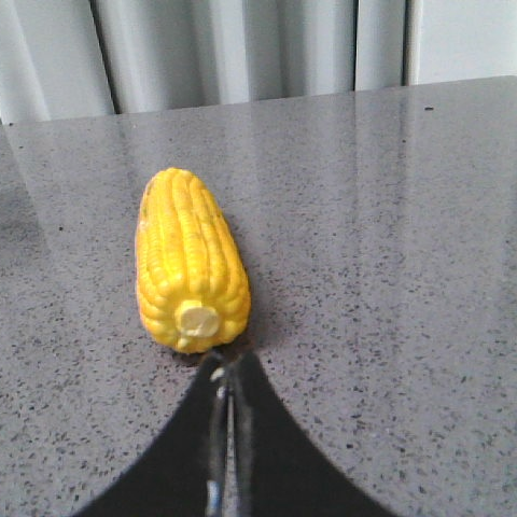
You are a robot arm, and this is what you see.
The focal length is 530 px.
After a 240 mm push forward along its pointing axis, is the end effector still shy of the corn at pixel (186,260)?
no

How much do the fingers need to go left or right to get in line with the corn at pixel (186,260) (millimeters)?
17 left

